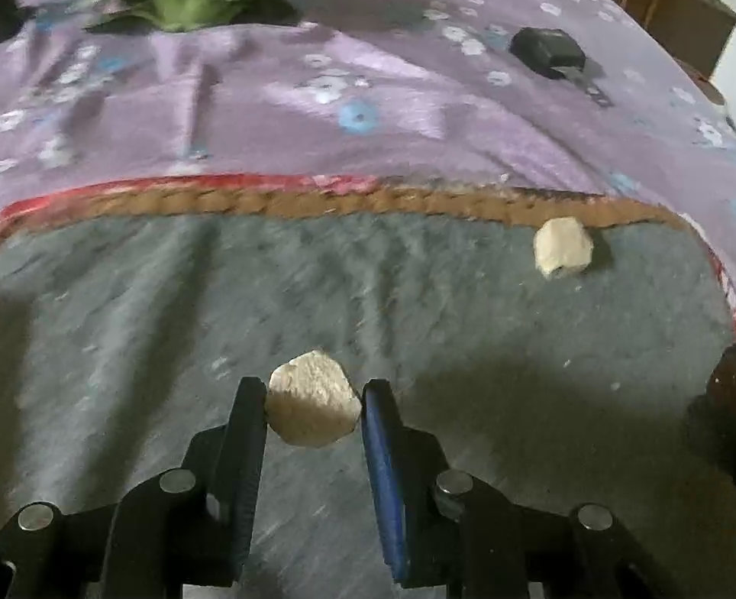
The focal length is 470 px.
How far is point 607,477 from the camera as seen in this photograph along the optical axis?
0.15m

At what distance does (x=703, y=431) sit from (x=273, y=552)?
0.426 feet

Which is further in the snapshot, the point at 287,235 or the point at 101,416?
the point at 287,235

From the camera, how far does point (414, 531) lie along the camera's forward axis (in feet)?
0.24

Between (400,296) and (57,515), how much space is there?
0.469 ft

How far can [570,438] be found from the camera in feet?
0.53

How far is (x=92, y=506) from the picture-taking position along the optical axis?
122mm

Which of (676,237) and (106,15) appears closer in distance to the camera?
(676,237)

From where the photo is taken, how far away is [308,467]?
14.4 centimetres

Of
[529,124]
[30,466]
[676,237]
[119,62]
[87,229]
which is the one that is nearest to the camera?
[30,466]

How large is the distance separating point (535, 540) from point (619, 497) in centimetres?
10.7

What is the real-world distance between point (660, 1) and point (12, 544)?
156.8 centimetres

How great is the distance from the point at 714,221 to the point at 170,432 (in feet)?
1.09

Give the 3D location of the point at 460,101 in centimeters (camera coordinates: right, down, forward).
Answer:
(5.4, -10.9, 24.3)

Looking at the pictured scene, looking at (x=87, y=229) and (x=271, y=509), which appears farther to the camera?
(x=87, y=229)

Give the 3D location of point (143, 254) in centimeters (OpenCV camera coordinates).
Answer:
(-9.0, -1.8, 17.5)

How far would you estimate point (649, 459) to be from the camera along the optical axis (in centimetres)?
15.8

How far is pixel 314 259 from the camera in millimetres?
186

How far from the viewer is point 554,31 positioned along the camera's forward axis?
0.31 metres

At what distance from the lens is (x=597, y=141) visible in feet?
0.91

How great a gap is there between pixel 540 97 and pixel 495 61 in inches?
1.89

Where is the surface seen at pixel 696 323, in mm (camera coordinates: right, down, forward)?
(167, 13, 196)

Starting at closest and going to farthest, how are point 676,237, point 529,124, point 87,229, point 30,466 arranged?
point 30,466 → point 87,229 → point 676,237 → point 529,124
